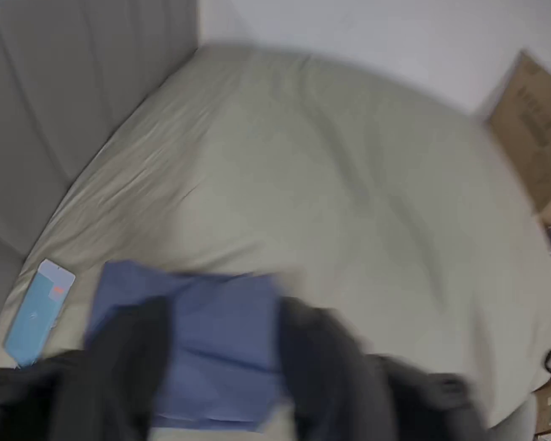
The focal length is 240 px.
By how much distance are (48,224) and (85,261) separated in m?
0.116

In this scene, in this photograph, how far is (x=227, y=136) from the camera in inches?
17.85

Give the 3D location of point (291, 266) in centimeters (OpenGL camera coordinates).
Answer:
(2.4, -6.5, -33.7)

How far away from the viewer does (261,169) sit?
0.421m

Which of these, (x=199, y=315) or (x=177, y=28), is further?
(x=177, y=28)

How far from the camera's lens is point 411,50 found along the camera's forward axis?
0.740 m

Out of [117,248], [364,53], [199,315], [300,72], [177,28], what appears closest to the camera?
[199,315]

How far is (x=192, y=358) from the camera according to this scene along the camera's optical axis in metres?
0.220

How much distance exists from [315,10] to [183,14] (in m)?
0.493

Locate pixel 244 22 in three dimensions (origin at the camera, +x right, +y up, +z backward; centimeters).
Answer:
(-8.1, 77.0, -72.0)

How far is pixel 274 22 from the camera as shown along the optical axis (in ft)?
2.362

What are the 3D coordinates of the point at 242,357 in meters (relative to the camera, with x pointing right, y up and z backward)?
(-0.029, -0.148, -0.232)

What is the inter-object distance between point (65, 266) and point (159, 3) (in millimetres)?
643

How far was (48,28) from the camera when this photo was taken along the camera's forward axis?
14.4cm

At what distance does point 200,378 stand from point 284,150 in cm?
40.4

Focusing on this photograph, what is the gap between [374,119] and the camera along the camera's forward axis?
0.602 meters

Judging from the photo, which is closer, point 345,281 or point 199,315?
point 199,315

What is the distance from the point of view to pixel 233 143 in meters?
0.445

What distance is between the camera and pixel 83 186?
0.328 metres

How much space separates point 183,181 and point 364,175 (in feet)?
1.141

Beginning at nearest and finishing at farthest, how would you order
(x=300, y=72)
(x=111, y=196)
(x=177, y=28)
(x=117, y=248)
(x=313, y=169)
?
(x=117, y=248) < (x=111, y=196) < (x=313, y=169) < (x=177, y=28) < (x=300, y=72)

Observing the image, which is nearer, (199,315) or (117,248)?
(199,315)

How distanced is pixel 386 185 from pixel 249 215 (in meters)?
0.294
